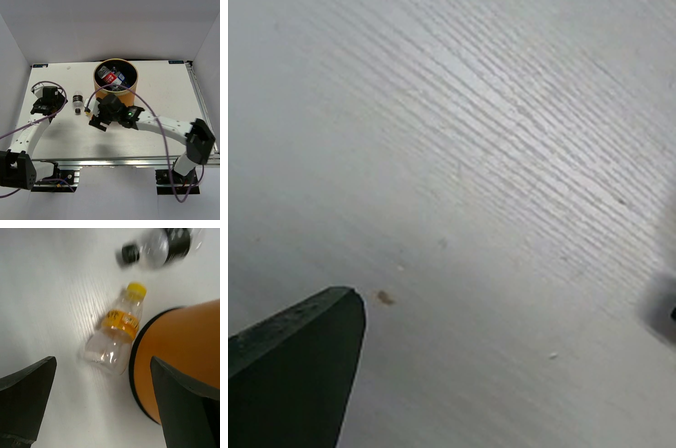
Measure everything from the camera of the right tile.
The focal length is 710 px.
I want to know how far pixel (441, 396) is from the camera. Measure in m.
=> Approx. 0.284 m.
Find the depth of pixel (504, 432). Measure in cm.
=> Approx. 28.7 cm.
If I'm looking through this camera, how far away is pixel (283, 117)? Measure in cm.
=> Approx. 27.3 cm.
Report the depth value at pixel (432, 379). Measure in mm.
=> Approx. 283 mm.
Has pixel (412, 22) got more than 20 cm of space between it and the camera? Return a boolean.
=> True
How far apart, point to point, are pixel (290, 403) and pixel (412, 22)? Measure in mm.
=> Approx. 186 mm.
